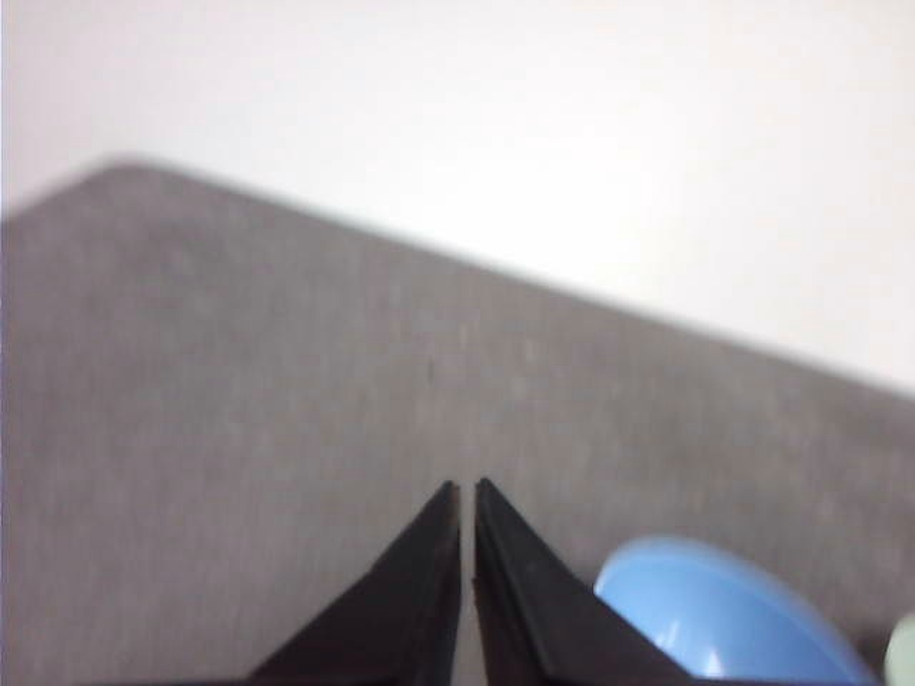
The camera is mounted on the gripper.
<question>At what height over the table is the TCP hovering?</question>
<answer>The tips are 170mm up.</answer>
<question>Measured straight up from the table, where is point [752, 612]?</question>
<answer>It's 38mm up.</answer>
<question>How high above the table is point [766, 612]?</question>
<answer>Its height is 41mm.</answer>
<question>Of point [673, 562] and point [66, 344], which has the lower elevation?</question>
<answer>Point [66, 344] is lower.</answer>
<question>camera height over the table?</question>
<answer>It's 247mm up.</answer>
